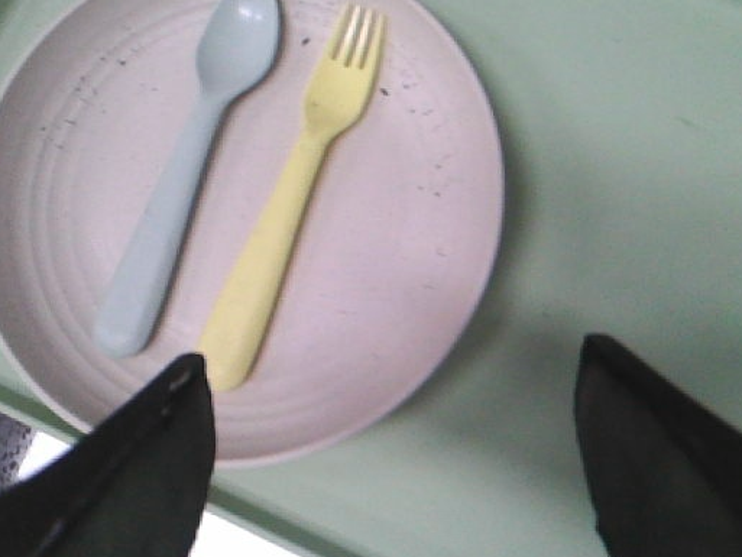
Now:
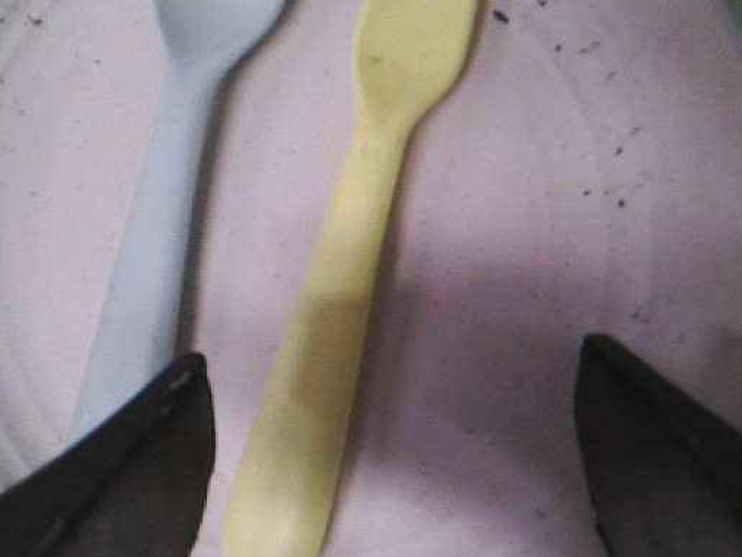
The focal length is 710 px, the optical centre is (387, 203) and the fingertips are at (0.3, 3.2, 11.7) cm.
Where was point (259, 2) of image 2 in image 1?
[254, 66]
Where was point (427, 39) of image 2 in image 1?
[343, 97]
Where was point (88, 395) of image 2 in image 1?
[118, 279]
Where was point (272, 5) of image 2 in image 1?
[261, 68]
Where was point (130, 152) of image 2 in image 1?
[166, 141]
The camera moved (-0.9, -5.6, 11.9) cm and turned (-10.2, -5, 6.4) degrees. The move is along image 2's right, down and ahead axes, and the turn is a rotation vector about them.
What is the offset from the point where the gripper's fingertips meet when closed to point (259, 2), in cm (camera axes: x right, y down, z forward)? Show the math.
Same point in image 1: (254, 66)
Lens distortion: small
Corrected for the turn = (254, 66) rotated by (10.2, 5, -6.4) degrees = (290, -55)
Shift in y = -55 − 2 = -57 px
Pixels from centre = -55 − 203 = -258 px
Depth = (focal length × move down − pixels from centre × move ahead) ÷ shift = (710 × (-5.6) − (-258) × 11.9) ÷ (-57) = (-3976 − (-3070.2)) ÷ (-57) = -905.8 ÷ (-57) = 15.9 cm
Right of the camera = (x − centre x) × depth ÷ focal length = (259 − 387) × 15.9 ÷ 710 = -2.9 cm
Down from the camera = (y − centre y) × depth ÷ focal length = (2 − 203) × 15.9 ÷ 710 = -4.5 cm
From the fingertips = (right, down, depth) − fingertips = (-2.9, -4.5, 15.9) − (0.3, 3.2, 11.7) = (-3.2, -7.7, 4.2) cm
If I closed now, would that point be between the fingertips? no
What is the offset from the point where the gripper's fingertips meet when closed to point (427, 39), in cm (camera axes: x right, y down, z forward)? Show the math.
Same point in image 1: (343, 97)
Lens distortion: small
Corrected for the turn = (343, 97) rotated by (10.2, 5, -6.4) degrees = (385, -34)
Shift in y = -34 − 39 = -73 px
Pixels from centre = -34 − 203 = -237 px
Depth = (focal length × move down − pixels from centre × move ahead) ÷ shift = (710 × (-5.6) − (-237) × 11.9) ÷ (-73) = (-3976 − (-2820.3)) ÷ (-73) = -1155.7 ÷ (-73) = 15.8 cm
Right of the camera = (x − centre x) × depth ÷ focal length = (427 − 387) × 15.8 ÷ 710 = 0.9 cm
Down from the camera = (y − centre y) × depth ÷ focal length = (39 − 203) × 15.8 ÷ 710 = -3.6 cm
From the fingertips = (right, down, depth) − fingertips = (0.9, -3.6, 15.8) − (0.3, 3.2, 11.7) = (0.6, -6.8, 4.1) cm
If I closed now, would that point be between the fingertips? no
